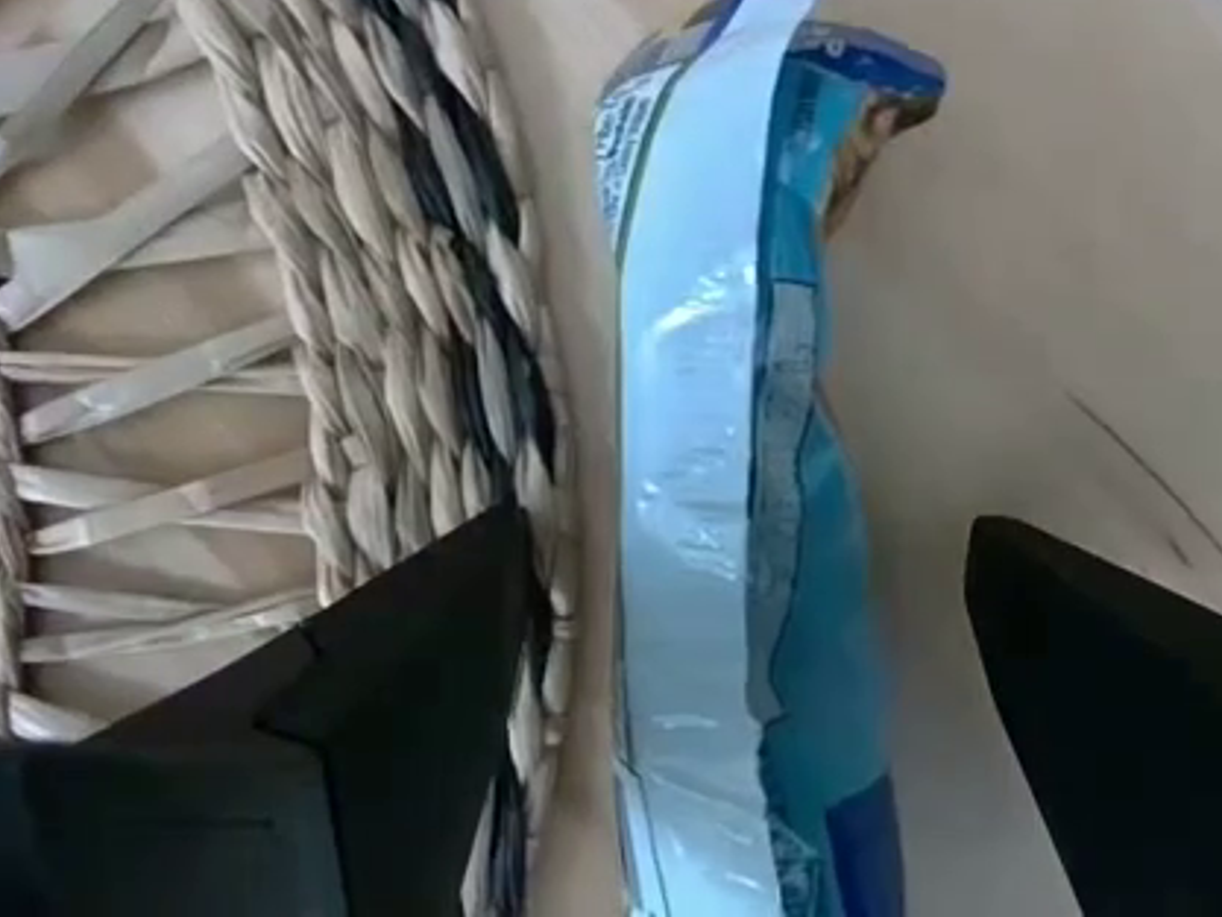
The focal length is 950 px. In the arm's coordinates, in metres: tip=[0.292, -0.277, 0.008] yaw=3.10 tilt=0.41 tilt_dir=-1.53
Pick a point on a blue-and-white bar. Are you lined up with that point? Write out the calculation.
Blue-and-white bar: at (731, 508)
Going straight down, the gripper lands at: (769, 562)
Gap right in the image ≈ -0.004 m
Gap up in the image ≈ 0.008 m
Image right, in the arm's axes = (cos(yaw), sin(yaw)) = (cos(3.10), sin(3.10)) = (-0.999, 0.042)
Image up, in the arm's axes = (-sin(yaw), cos(yaw)) = (-0.042, -0.999)
Move = gap right * image right + gap up * image up = -0.004 * (-0.999, 0.042) + 0.008 * (-0.042, -0.999) = (0.004, -0.008) m
Target = tip + move = (0.292, -0.277) + (0.004, -0.008) = (0.296, -0.285) m
Distance to move = sqrt(0.004^2 + (-0.008)^2) = 0.009 m
Lined up (within 0.02 m)? 0.009 < 0.02, so yes
